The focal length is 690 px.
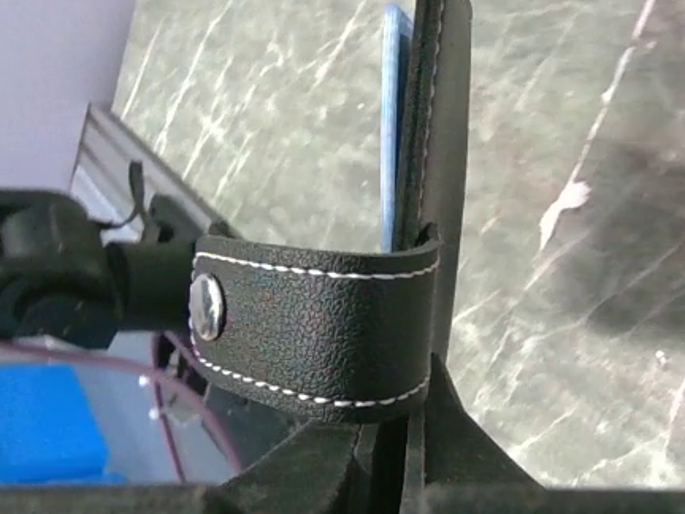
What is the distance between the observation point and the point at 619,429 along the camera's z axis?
0.842 feet

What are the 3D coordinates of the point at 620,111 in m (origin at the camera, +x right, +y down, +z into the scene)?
(0.112, -0.058, 0.265)

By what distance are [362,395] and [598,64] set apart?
23.3 cm

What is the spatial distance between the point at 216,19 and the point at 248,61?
63mm

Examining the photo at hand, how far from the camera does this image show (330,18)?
16.56 inches

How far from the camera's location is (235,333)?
0.318 ft

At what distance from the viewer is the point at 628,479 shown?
0.252 meters

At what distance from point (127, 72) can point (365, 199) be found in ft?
1.208

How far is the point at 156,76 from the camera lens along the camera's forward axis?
0.610 m

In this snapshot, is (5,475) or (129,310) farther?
(5,475)

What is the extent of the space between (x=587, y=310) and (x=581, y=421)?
0.046 m

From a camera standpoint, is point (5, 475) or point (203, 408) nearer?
point (203, 408)

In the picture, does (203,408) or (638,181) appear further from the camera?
(203,408)

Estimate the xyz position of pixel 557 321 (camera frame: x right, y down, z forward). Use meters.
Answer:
(0.091, 0.027, 0.282)

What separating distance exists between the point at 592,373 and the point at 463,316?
0.239 feet

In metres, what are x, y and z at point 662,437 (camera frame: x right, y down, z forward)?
(0.120, 0.068, 0.243)

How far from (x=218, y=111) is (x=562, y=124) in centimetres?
30.4

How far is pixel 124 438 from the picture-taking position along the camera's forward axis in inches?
23.83

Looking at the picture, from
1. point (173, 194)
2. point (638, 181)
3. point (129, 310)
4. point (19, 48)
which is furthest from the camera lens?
point (19, 48)

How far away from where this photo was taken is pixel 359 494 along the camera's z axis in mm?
74

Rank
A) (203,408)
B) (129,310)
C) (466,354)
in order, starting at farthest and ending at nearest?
(203,408)
(129,310)
(466,354)

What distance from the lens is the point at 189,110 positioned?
560 millimetres

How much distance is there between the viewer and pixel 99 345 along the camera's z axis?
0.437 m
